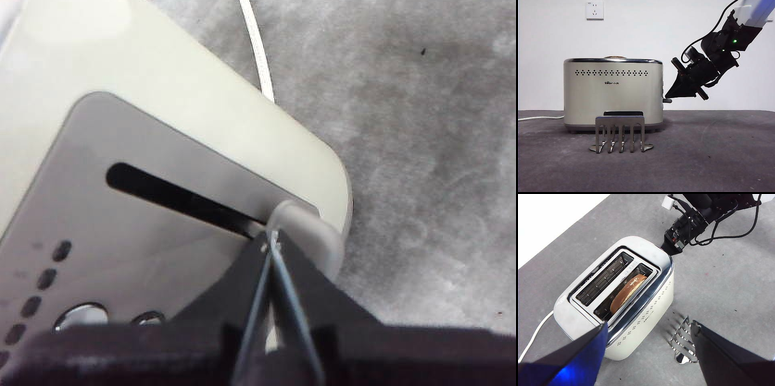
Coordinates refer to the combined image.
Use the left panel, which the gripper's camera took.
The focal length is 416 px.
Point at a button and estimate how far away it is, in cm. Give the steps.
Pixel: (304, 231)
Endpoints: (275, 209), (341, 260)
Apparent span = √((341 - 275)² + (260 - 209)²) = 83 px
True span ≈ 2.8 cm
Distance = focal length × true span / apparent span = 416 × 2.8 / 83 = 14.0 cm
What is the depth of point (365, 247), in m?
0.198
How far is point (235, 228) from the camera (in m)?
0.136
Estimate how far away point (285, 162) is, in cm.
14.6
